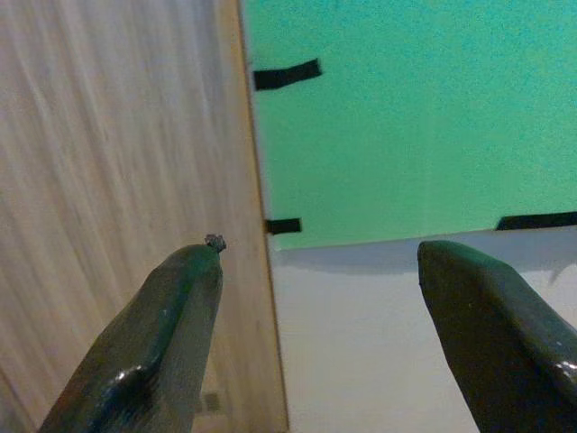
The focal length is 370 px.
Q1. So how far away from us is the spot at pixel (30, 139) in this picture in centimetres? Reply in plain English.
A1. About 52.0 cm from the camera.

Q2. So how far away from us is the spot at pixel (463, 317) in this picture in centimetres? Reply in plain English.
A2. About 7.8 cm from the camera.

Q3. So how far away from us is the spot at pixel (444, 216) in this picture in centimetres? Reply in plain English.
A3. About 40.1 cm from the camera.

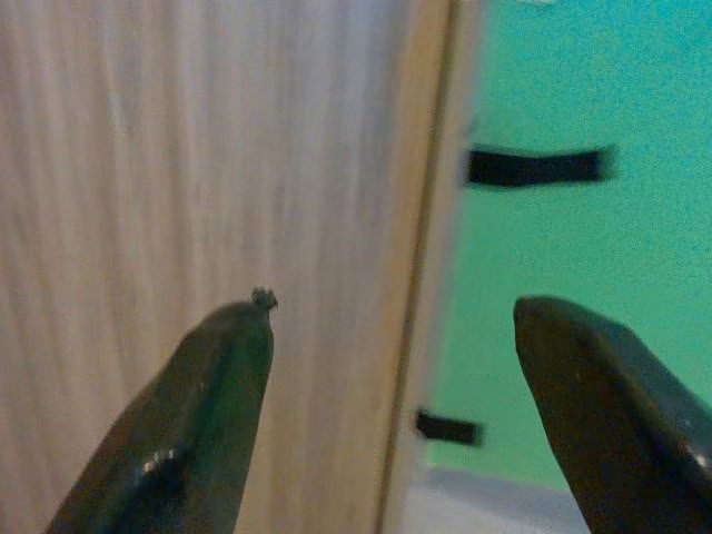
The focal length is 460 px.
Q4. So how far away from us is the spot at pixel (157, 472) in this picture in centimetres? Reply in plain English.
A4. About 5.8 cm from the camera.

Q5. So how far away from us is the spot at pixel (651, 288) in this picture in centimetres? Reply in plain English.
A5. About 23.6 cm from the camera.

Q6. So how far away from us is the spot at pixel (547, 68) in this picture in centimetres? Reply in plain English.
A6. About 20.9 cm from the camera.

